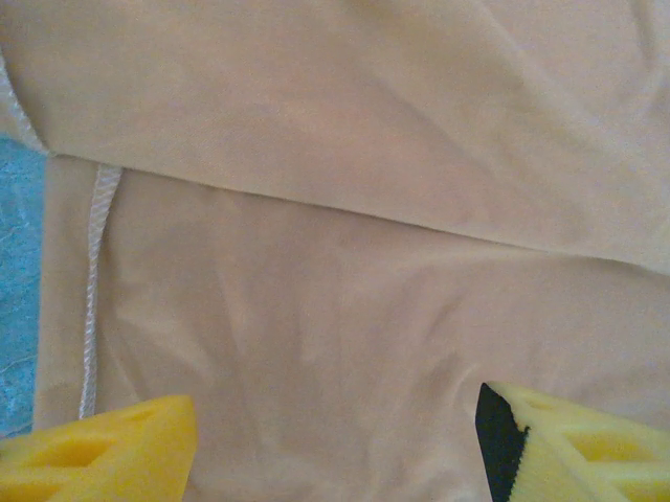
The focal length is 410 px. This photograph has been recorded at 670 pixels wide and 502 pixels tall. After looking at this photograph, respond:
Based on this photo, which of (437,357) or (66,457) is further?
(437,357)

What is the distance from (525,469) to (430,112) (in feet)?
0.420

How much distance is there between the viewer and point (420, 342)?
16.5 cm

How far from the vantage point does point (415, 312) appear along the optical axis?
0.537ft

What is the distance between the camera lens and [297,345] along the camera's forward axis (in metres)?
0.154

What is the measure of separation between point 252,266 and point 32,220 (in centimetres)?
7.2

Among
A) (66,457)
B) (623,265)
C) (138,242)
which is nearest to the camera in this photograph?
(66,457)

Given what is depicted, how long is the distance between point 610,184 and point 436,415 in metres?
0.127

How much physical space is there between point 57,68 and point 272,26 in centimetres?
7.1

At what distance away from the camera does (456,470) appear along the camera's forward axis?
174 mm

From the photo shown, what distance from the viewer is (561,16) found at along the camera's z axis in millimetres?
168

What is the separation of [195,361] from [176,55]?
0.105 metres

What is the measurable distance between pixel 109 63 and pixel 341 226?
3.72 inches

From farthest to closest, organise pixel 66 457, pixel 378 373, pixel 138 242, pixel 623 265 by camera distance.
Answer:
pixel 623 265, pixel 378 373, pixel 138 242, pixel 66 457

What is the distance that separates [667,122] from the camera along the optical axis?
18.4 centimetres

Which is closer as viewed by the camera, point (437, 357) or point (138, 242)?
point (138, 242)

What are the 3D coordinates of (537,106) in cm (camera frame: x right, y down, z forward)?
(8.6, -6.0, 16.8)

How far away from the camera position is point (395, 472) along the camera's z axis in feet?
0.551

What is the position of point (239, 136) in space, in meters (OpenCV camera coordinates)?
(-0.032, -0.040, 0.143)

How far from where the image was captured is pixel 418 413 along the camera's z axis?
168 millimetres

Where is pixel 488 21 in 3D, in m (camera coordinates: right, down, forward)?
(0.062, -0.091, 0.160)

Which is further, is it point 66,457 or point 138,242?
point 138,242

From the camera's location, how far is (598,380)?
7.39 inches
